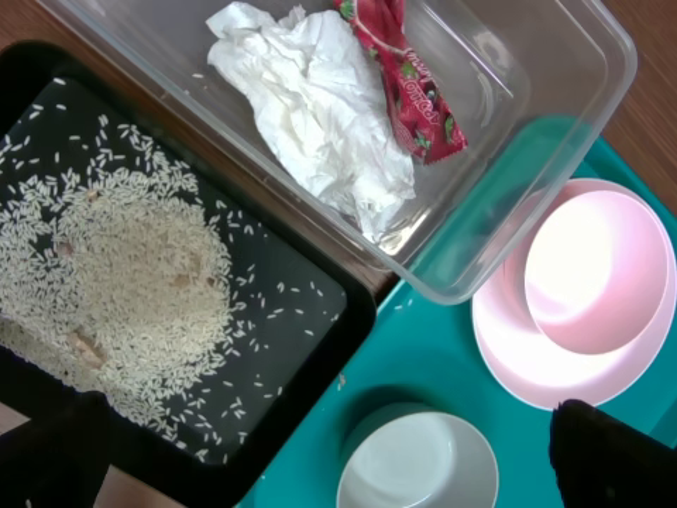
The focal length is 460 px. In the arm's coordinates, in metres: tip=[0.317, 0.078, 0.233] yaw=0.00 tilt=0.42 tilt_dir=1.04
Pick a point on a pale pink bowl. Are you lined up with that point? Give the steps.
Pale pink bowl: pixel (597, 261)
Going straight down, the gripper lands at: (258, 270)
Error right in the picture: about 0.277 m
Error up in the picture: about 0.004 m
Picture right, in the arm's axes = (cos(yaw), sin(yaw)) = (cos(0.00), sin(0.00)) = (1.000, 0.000)
Picture up, in the arm's axes = (-sin(yaw), cos(yaw)) = (0.000, 1.000)
Move = error right * picture right + error up * picture up = 0.277 * (1.000, 0.000) + 0.004 * (0.000, 1.000) = (0.277, 0.004) m
Goal = tip + move = (0.317, 0.078) + (0.277, 0.004) = (0.594, 0.082) m
Length of the move = sqrt(0.277^2 + 0.004^2) = 0.277 m
Lined up (within 0.02 m)? 0.277 >= 0.02, so no
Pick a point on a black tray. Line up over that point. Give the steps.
Black tray: pixel (212, 484)
Going straight down, the gripper lands at: (258, 270)
Error right in the picture: about -0.034 m
Error up in the picture: about -0.156 m
Picture right, in the arm's axes = (cos(yaw), sin(yaw)) = (cos(0.00), sin(0.00)) = (1.000, 0.000)
Picture up, in the arm's axes = (-sin(yaw), cos(yaw)) = (0.000, 1.000)
Move = error right * picture right + error up * picture up = -0.034 * (1.000, 0.000) + (-0.156) * (0.000, 1.000) = (-0.034, -0.156) m
Goal = tip + move = (0.317, 0.078) + (-0.034, -0.156) = (0.283, -0.078) m
Length of the move = sqrt((-0.034)^2 + (-0.156)^2) = 0.160 m
Already lined up (within 0.02 m)? 0.160 >= 0.02, so no
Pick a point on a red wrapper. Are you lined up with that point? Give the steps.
Red wrapper: pixel (432, 138)
Going straight down, the gripper lands at: (258, 270)
Error right in the picture: about 0.104 m
Error up in the picture: about 0.089 m
Picture right, in the arm's axes = (cos(yaw), sin(yaw)) = (cos(0.00), sin(0.00)) = (1.000, 0.000)
Picture up, in the arm's axes = (-sin(yaw), cos(yaw)) = (0.000, 1.000)
Move = error right * picture right + error up * picture up = 0.104 * (1.000, 0.000) + 0.089 * (0.000, 1.000) = (0.104, 0.089) m
Goal = tip + move = (0.317, 0.078) + (0.104, 0.089) = (0.421, 0.167) m
Length of the move = sqrt(0.104^2 + 0.089^2) = 0.137 m
Lined up (within 0.02 m)? 0.137 >= 0.02, so no
